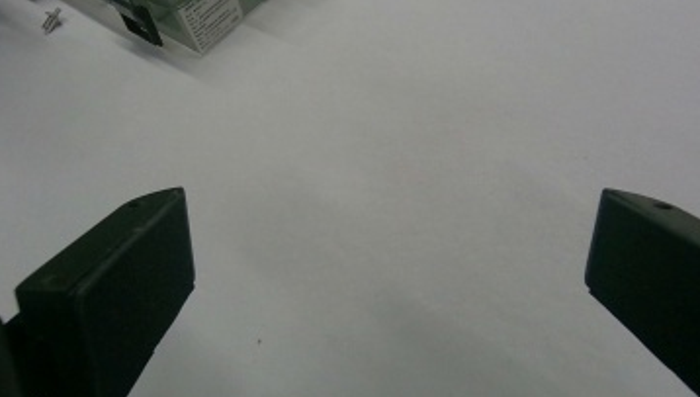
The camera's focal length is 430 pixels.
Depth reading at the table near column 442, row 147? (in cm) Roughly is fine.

about 19 cm

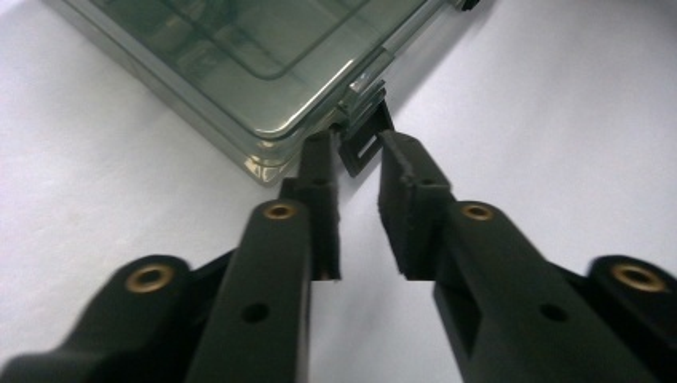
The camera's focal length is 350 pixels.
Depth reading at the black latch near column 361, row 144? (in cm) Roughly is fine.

about 13 cm

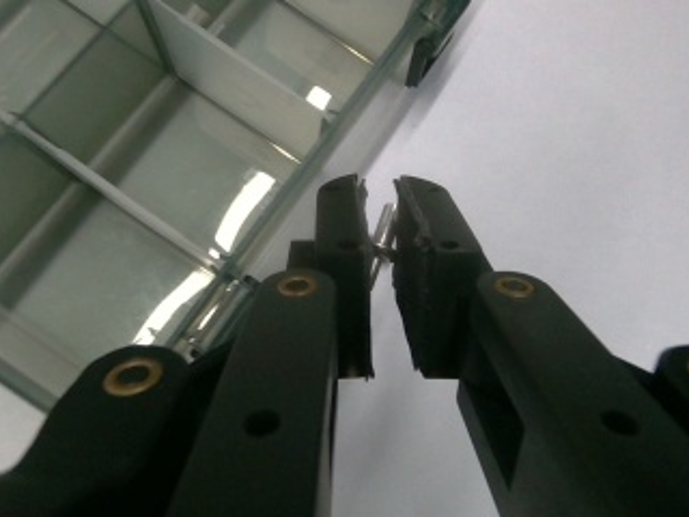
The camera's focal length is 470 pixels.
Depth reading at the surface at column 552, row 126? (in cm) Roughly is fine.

about 18 cm

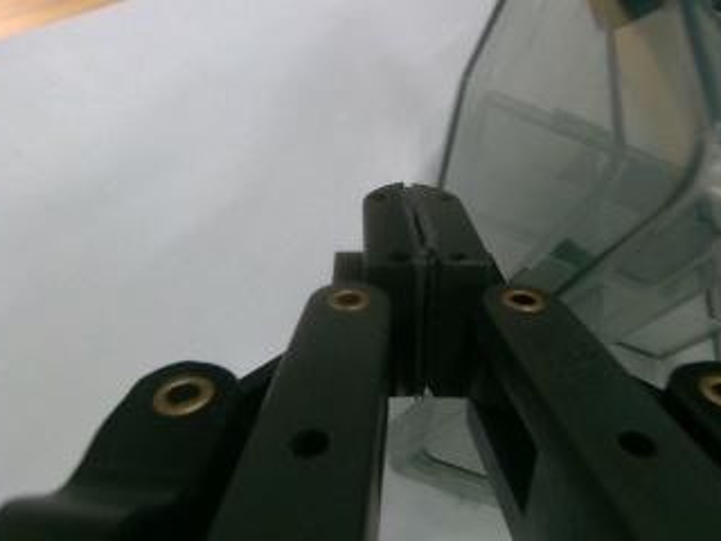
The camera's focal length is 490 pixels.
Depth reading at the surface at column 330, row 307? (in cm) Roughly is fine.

about 8 cm

